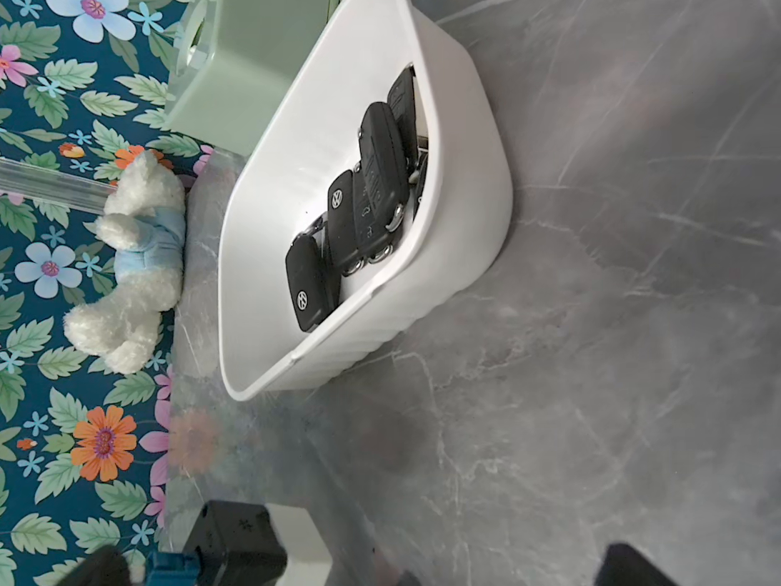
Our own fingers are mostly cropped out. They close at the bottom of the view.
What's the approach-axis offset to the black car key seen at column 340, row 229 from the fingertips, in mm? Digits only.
247

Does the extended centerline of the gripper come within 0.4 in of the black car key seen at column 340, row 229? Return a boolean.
false

